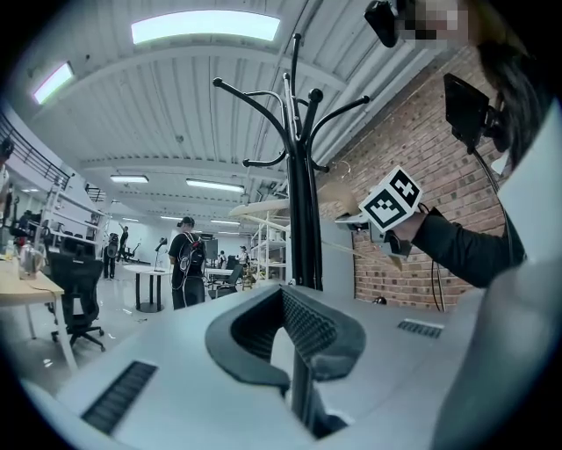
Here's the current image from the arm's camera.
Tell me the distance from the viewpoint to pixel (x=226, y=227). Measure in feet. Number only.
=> 15.4
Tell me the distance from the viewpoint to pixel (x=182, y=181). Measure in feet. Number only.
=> 9.3
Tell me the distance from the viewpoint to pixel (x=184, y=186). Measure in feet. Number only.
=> 10.1
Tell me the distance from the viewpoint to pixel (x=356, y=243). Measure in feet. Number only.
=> 4.2
